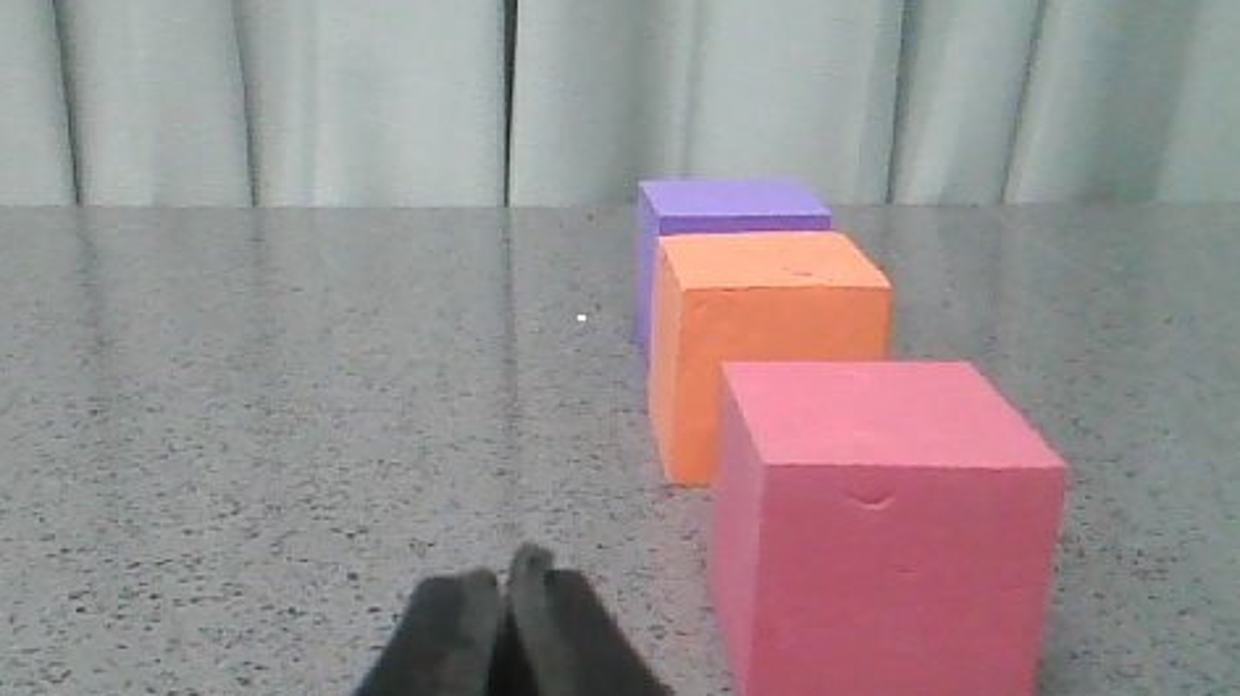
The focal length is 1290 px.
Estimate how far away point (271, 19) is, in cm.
69.5
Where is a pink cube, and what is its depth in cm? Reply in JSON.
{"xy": [884, 489], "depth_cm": 25.4}
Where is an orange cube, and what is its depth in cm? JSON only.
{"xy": [739, 298], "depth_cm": 36.1}
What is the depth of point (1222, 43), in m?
0.705
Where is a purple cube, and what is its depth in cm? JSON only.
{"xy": [692, 206], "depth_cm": 46.3}
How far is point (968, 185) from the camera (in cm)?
72.3
